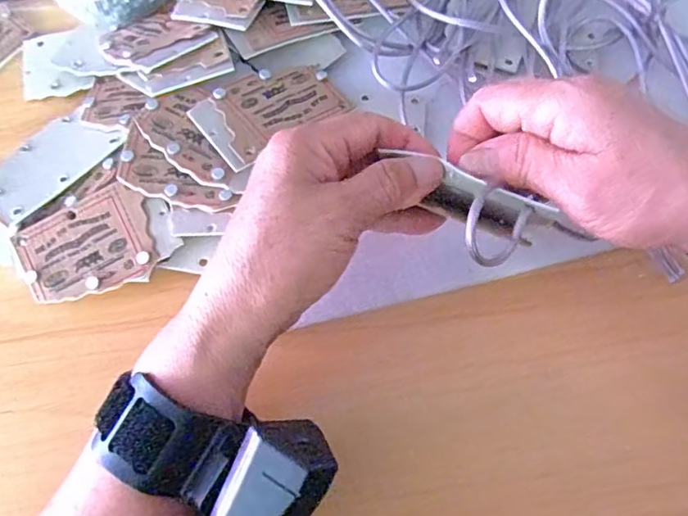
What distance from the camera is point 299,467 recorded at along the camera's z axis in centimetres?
19.7

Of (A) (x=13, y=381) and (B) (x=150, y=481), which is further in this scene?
(A) (x=13, y=381)

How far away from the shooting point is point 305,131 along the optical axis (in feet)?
0.752

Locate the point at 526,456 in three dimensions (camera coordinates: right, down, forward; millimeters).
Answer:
(93, 101, 278)

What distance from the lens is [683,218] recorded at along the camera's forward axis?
0.204 metres

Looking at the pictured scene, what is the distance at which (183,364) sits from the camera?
0.212 metres

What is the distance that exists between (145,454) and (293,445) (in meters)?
0.057

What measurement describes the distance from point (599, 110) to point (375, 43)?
161 millimetres

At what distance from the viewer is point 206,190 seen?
0.987 feet

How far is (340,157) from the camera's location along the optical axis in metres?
0.238

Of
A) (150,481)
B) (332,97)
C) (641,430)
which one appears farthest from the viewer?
(332,97)

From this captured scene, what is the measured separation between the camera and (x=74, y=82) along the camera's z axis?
0.358m

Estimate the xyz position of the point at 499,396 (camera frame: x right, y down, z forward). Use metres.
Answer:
(0.081, 0.072, 0.286)

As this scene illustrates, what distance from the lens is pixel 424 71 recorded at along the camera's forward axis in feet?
1.065

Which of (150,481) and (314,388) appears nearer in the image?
(150,481)

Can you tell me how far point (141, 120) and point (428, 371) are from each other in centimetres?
21.5

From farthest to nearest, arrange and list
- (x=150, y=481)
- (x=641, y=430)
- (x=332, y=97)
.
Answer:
(x=332, y=97) → (x=641, y=430) → (x=150, y=481)

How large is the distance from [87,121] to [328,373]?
8.43 inches

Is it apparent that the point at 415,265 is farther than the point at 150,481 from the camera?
Yes

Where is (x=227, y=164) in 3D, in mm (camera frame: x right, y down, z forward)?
(-64, -52, 300)

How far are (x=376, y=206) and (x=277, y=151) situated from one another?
0.155 ft

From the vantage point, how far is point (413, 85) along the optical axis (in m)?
0.321

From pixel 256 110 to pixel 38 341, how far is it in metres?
0.180
